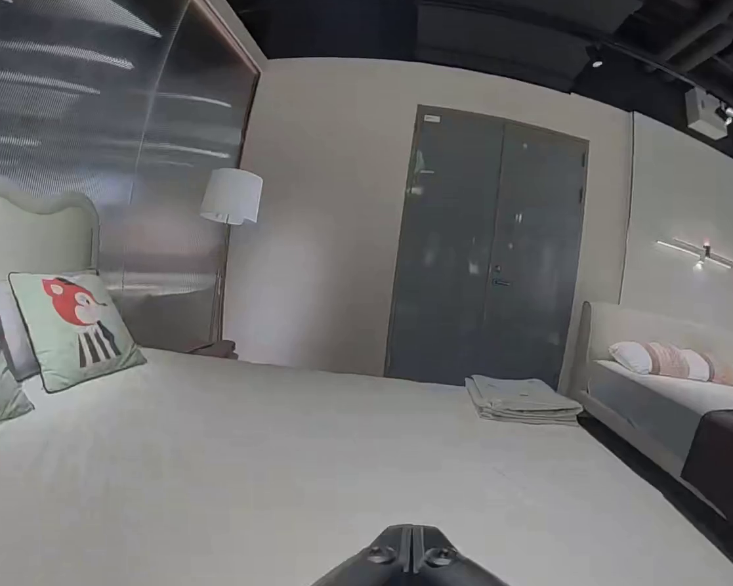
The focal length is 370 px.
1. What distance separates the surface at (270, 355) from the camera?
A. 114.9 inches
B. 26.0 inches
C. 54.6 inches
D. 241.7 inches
A
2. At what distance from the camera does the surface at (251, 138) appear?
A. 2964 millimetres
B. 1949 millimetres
A
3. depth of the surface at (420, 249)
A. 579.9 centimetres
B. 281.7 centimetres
B
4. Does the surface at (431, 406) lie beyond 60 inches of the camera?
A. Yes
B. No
B
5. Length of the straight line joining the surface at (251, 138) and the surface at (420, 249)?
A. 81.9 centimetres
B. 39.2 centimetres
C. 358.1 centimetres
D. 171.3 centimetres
D
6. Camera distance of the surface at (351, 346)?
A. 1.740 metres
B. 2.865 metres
B
